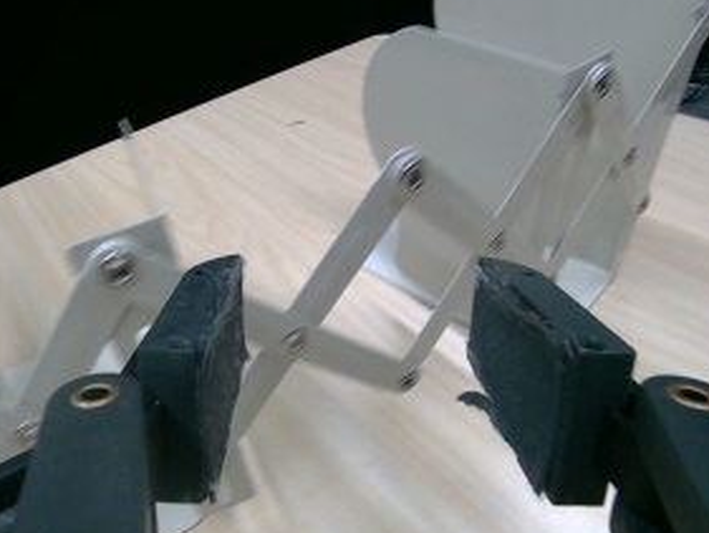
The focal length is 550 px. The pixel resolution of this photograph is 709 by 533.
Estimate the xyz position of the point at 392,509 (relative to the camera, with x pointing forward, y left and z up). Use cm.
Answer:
(23.1, -1.5, -10.1)

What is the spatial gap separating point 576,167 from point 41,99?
857mm

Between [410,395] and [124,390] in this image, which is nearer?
[124,390]

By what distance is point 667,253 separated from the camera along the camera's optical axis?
0.343 m

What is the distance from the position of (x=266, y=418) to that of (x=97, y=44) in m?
0.802

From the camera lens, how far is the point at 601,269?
0.323 meters

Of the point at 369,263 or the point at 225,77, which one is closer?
the point at 369,263

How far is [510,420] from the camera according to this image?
8.6 centimetres

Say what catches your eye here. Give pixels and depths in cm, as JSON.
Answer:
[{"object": "thin linkage bars", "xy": [344, 263], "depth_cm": 16.0}]

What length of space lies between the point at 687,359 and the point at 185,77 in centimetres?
93.9

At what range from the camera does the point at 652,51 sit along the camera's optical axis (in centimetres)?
23.4

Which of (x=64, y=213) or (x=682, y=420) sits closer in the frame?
(x=682, y=420)

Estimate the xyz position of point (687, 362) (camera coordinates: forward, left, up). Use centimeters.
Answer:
(28.3, -16.3, -4.7)

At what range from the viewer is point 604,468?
74mm

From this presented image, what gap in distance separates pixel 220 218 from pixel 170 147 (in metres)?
0.131

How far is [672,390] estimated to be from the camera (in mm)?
69

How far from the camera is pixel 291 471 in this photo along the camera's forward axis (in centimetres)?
24.5

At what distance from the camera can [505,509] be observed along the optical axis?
0.755 feet
